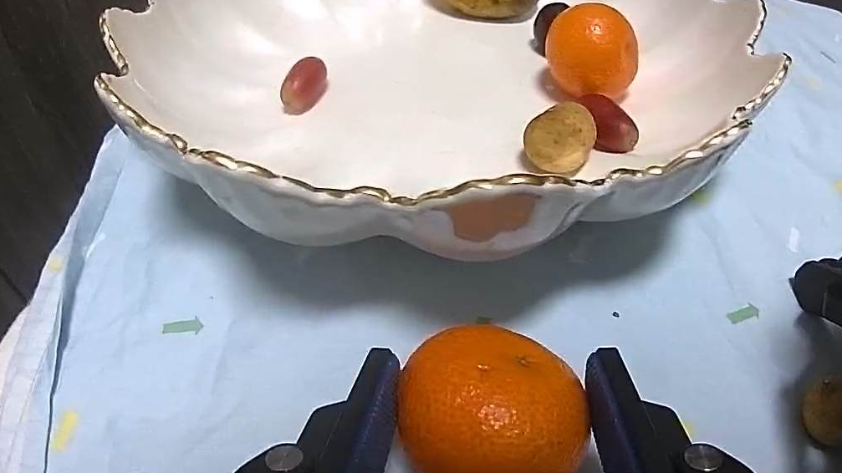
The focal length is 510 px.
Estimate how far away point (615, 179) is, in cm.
11.9
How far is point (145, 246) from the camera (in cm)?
16.3
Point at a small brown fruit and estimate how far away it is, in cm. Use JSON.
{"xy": [561, 136], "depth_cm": 18.0}
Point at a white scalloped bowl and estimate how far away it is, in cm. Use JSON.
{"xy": [407, 148], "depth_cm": 20.0}
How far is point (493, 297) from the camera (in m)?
0.165
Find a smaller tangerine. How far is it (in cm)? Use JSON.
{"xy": [593, 42], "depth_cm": 20.3}
